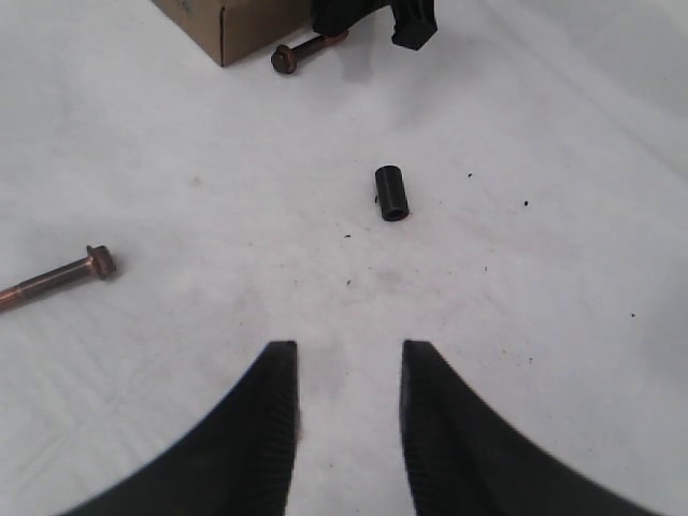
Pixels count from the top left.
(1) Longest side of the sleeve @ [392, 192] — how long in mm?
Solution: 37
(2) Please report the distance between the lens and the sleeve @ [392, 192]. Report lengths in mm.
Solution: 339
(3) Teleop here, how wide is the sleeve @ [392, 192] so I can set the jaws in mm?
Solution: 19
